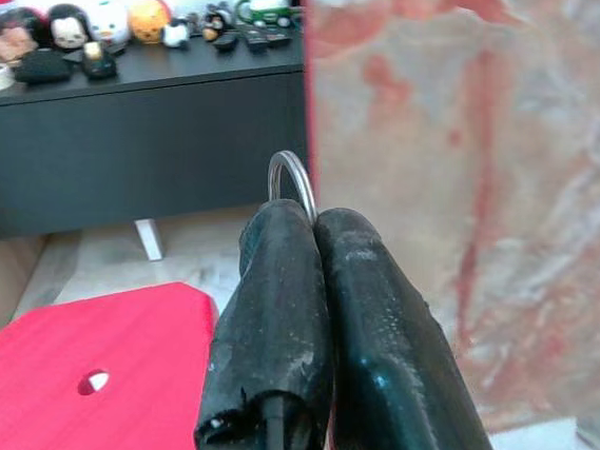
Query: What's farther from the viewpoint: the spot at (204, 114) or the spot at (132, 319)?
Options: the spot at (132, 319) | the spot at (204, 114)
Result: the spot at (204, 114)
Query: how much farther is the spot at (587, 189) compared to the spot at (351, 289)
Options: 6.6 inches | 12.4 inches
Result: 12.4 inches
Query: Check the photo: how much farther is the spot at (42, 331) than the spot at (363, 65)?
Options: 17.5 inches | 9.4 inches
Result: 9.4 inches
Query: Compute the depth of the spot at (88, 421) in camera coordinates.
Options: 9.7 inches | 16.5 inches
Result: 16.5 inches
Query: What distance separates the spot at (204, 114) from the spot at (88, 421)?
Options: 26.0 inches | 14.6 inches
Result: 26.0 inches
